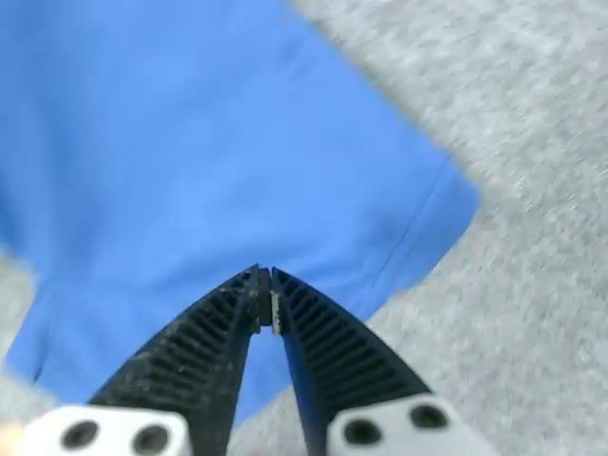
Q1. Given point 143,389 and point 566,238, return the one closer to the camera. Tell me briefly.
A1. Point 143,389 sits closer.

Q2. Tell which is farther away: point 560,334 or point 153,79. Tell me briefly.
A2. Point 560,334.

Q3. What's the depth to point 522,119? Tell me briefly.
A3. 20 cm or so.

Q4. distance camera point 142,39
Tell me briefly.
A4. I'd estimate 18 cm.

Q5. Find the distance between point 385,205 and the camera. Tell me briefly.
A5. It's 21 cm away.

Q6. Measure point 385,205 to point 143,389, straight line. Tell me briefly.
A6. approx 15 cm

